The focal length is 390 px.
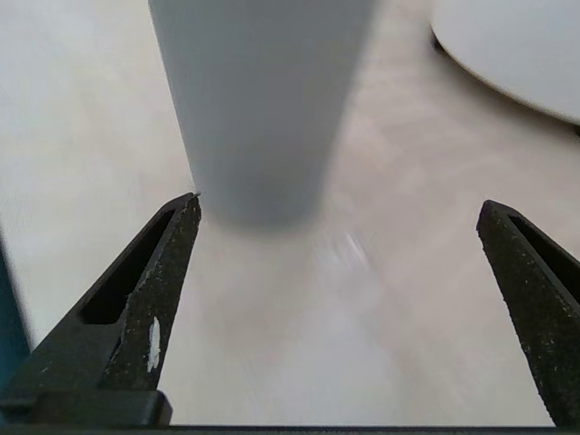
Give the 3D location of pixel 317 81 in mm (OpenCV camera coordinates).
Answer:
(9, -44, 129)

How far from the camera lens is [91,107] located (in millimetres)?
240

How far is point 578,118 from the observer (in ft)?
0.747

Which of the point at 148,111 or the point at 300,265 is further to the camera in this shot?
the point at 148,111

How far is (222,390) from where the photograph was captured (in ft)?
0.448

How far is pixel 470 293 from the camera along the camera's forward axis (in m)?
0.165

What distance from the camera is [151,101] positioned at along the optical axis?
24.7 cm

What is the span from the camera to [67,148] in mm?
215

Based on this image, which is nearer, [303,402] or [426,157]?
[303,402]

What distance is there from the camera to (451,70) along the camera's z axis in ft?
0.954

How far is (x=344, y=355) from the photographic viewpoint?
14.6 centimetres

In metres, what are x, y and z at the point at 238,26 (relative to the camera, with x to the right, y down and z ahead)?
(-0.014, -0.053, 0.110)

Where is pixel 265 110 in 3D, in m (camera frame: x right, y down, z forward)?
(-0.008, -0.036, 0.133)

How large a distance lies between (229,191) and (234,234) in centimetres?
2.1

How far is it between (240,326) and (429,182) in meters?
0.126

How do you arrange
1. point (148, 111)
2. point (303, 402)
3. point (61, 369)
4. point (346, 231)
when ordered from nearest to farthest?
point (61, 369) → point (303, 402) → point (346, 231) → point (148, 111)

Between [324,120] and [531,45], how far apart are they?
6.37 inches

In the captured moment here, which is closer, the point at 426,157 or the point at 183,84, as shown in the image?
the point at 183,84

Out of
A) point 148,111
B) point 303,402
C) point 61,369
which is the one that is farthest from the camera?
point 148,111

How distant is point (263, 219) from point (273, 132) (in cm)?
5.0

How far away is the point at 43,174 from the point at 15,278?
0.059 m

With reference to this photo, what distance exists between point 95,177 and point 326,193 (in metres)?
0.117

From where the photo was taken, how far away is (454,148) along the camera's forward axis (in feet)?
0.758
